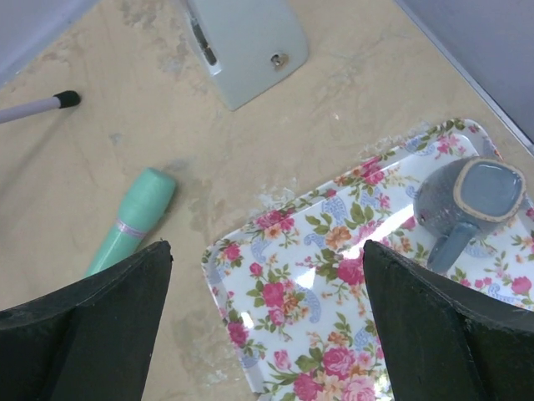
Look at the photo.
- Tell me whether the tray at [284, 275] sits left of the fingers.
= no
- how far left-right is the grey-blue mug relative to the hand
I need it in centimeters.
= 14.0 right
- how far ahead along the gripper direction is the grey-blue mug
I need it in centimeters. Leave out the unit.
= 9.1
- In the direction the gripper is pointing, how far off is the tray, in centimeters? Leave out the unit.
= 11.4
